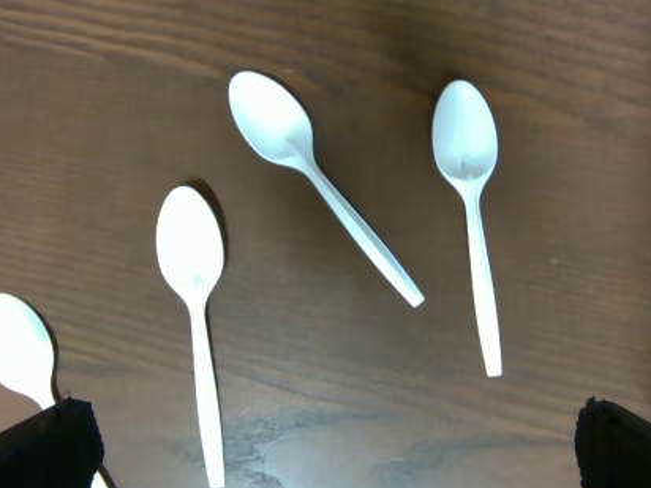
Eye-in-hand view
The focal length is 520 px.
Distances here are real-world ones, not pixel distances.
A straight line from point (160, 84) to point (324, 337) would be 185 mm long.
Looking through the camera, point (101, 356) is about 297 mm away.
Point (105, 322) is at a depth of 300 mm.
Going straight from point (68, 105) to point (105, 322) covers 137 mm.
